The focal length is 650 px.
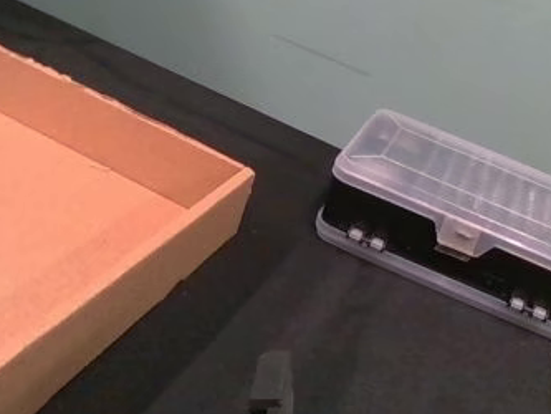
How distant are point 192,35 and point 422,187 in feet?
1.70

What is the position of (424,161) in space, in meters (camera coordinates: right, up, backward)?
(0.086, 0.026, -0.367)

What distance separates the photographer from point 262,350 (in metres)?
0.30

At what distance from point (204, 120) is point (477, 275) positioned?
0.680 ft

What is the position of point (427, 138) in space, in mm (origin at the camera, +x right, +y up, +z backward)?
(92, 42, -387)

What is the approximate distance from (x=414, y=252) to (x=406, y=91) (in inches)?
14.81

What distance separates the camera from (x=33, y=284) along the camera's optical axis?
0.30 m

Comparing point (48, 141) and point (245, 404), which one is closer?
point (245, 404)

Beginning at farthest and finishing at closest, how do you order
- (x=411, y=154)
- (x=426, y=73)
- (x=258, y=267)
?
(x=426, y=73), (x=411, y=154), (x=258, y=267)

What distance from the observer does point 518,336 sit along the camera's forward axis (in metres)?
0.34

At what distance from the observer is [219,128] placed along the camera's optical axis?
0.44 metres

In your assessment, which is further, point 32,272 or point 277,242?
point 277,242

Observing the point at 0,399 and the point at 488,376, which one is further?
the point at 488,376

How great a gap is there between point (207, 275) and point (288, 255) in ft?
0.15

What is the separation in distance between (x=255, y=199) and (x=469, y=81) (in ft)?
1.19

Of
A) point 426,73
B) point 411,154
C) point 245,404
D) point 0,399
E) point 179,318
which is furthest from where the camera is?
point 426,73

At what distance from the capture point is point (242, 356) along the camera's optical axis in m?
0.29

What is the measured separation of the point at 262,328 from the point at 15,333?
3.94 inches

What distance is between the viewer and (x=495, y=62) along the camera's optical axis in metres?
0.63

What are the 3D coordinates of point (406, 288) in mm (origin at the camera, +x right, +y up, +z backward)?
(71, -44, -354)

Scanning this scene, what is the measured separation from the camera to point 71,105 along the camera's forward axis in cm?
36.8

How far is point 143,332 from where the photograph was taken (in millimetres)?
294

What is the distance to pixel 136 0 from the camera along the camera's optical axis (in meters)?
0.81
